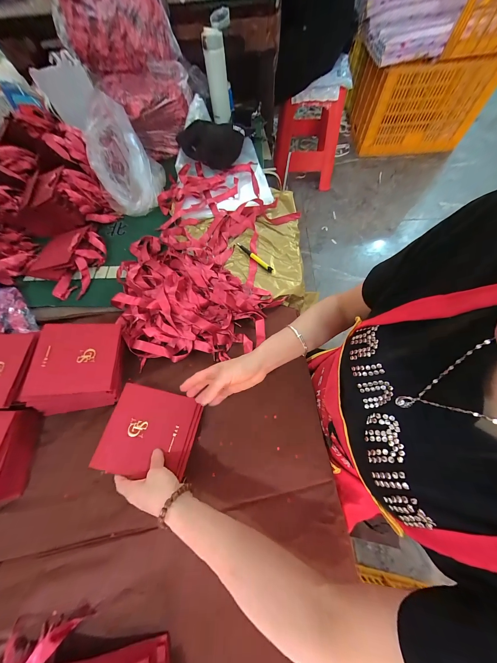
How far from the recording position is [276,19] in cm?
69.4

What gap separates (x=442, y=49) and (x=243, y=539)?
7.883 feet

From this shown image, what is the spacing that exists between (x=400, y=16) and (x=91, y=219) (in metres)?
2.140

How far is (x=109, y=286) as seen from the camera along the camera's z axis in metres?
0.548

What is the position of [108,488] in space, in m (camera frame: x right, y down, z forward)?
(-0.245, 0.275, 0.380)

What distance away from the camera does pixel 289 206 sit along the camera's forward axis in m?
0.634

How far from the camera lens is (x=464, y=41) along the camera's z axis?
1.172 metres

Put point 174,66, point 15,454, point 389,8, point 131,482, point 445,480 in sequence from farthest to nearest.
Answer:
point 389,8 → point 174,66 → point 15,454 → point 131,482 → point 445,480

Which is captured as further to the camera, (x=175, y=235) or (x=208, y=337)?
(x=175, y=235)

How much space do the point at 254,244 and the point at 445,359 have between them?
0.489 meters

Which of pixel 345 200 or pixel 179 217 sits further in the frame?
pixel 345 200

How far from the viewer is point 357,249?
124.6 cm

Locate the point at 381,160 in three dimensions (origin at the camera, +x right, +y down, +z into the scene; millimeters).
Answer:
(999, -1280, 1624)

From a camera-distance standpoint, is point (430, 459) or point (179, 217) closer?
point (430, 459)

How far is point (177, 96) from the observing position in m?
0.627

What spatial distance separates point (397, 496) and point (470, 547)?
0.044 m

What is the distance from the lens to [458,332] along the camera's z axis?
0.566 ft

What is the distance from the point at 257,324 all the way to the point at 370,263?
3.332ft

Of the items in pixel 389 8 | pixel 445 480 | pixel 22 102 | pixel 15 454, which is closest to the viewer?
pixel 445 480

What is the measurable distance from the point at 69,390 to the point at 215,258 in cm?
41.7

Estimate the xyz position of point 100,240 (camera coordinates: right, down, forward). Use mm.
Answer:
(-392, -243, 576)

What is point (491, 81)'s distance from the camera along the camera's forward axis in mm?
1277

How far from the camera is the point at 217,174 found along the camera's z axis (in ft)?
2.189
